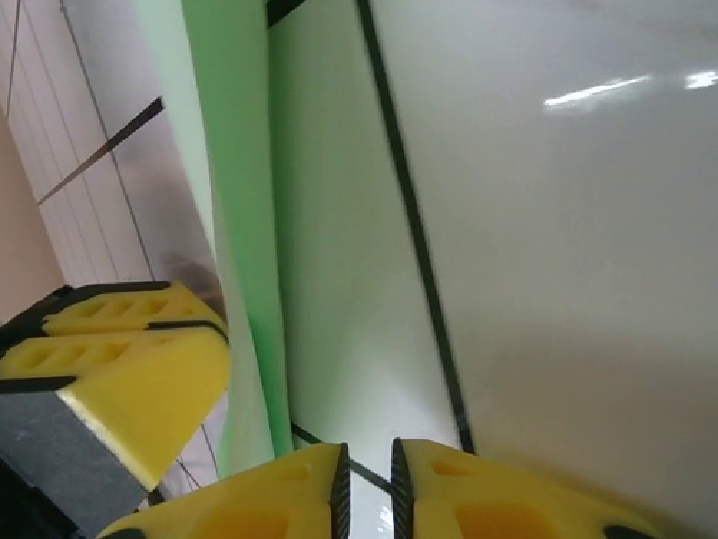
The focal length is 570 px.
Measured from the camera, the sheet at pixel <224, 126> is 10.2 centimeters away.
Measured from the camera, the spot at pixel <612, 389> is 6.7 centimeters away.
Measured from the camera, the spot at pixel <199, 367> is 14.7 centimeters away.
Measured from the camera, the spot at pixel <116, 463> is 14.0 centimeters away.
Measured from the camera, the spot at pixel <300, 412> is 15.6 centimeters away.
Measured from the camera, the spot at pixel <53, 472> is 14.7 centimeters away.
